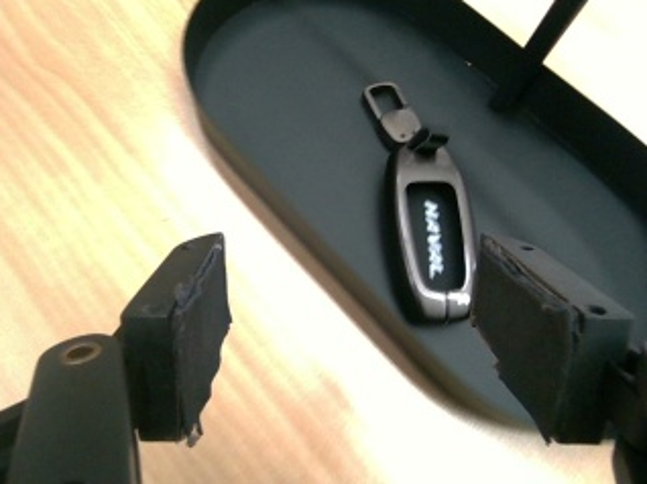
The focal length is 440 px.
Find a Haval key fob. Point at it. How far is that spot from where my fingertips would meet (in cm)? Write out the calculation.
Where the fingertips would meet: at (347, 265), depth: about 11.2 cm
Haval key fob: at (434, 228), depth: about 21.0 cm
Forward = object depth - fingertip depth = 21.0 - 11.2 = 9.8 cm
Right of the fingertips: about 4.9 cm
Down from the fingertips: about -1.2 cm
Straight-line distance = sqrt(forward^2 + right^2 + down^2) = sqrt(9.8^2 + 4.9^2 + (-1.2)^2) = 11.0 cm
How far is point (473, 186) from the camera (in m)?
0.233
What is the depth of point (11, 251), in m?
0.205
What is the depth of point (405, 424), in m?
0.189
